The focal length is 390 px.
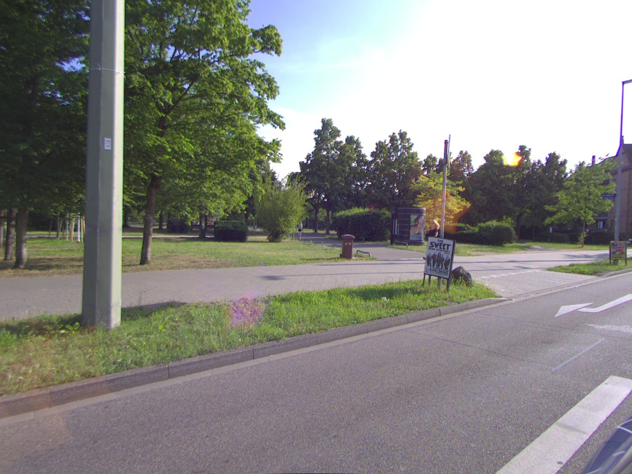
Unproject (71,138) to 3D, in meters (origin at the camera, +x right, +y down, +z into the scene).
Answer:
(-10.49, -4.05, 16.74)

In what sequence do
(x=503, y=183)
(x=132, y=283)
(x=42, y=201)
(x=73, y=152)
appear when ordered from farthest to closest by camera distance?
(x=503, y=183) → (x=73, y=152) → (x=42, y=201) → (x=132, y=283)

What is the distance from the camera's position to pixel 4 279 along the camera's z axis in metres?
7.69

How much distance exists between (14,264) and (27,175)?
2.30m

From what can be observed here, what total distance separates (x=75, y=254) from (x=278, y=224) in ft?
51.3

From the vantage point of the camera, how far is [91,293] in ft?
16.0

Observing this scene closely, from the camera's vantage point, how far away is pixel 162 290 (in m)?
7.38

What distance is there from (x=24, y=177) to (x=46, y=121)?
1.32 m

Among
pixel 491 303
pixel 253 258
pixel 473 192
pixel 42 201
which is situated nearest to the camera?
pixel 491 303

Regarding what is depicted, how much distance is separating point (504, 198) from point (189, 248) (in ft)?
163

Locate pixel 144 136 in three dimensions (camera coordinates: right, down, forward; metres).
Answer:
(-3.79, -2.15, 8.64)

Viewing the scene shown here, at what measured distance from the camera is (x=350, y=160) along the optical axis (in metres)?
49.6

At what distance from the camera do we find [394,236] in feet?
94.4

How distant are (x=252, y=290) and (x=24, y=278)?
456cm

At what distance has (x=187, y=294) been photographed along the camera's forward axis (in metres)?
7.07

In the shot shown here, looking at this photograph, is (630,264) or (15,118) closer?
(15,118)

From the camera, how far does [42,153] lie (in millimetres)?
9640

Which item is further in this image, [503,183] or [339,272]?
[503,183]

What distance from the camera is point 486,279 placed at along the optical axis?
1157 centimetres

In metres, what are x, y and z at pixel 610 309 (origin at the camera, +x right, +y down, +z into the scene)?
(6.00, 1.41, 8.02)

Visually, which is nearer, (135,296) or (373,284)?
(135,296)

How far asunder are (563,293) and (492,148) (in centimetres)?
5098

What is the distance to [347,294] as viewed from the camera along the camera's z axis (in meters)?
7.59
